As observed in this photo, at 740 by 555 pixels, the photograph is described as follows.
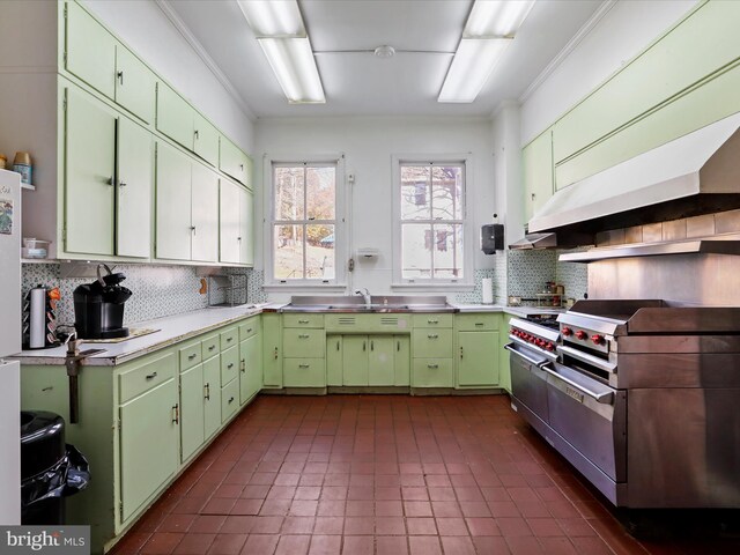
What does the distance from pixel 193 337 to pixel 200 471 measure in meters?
0.87

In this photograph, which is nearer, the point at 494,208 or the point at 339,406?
the point at 339,406

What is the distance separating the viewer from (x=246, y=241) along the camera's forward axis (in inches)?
172

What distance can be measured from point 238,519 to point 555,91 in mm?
4048

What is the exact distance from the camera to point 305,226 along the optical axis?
4707 millimetres

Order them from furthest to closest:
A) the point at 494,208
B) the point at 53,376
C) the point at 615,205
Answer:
the point at 494,208
the point at 615,205
the point at 53,376

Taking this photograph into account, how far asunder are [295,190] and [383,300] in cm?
174

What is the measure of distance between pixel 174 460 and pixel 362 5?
3.23 m

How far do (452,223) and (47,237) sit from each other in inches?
152

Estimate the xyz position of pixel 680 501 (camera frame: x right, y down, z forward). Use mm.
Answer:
(1490, 1074, 1837)

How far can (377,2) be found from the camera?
2.68 meters

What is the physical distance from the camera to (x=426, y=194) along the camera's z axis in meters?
4.71

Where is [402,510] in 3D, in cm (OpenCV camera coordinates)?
(18, 127, 209)

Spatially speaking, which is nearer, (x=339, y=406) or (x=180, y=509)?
(x=180, y=509)

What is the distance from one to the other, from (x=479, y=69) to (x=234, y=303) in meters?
3.50

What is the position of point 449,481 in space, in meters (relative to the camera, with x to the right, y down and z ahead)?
(0.49, 1.26, 2.36)

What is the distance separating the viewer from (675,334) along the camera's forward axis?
1.85 m

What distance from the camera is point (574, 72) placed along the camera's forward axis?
3.17 metres

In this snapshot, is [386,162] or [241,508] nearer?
[241,508]

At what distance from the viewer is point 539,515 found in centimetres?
204

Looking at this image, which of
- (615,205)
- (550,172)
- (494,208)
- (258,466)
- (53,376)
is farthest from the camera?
(494,208)

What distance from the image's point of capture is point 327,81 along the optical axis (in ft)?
12.2

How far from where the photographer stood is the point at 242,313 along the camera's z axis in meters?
3.45
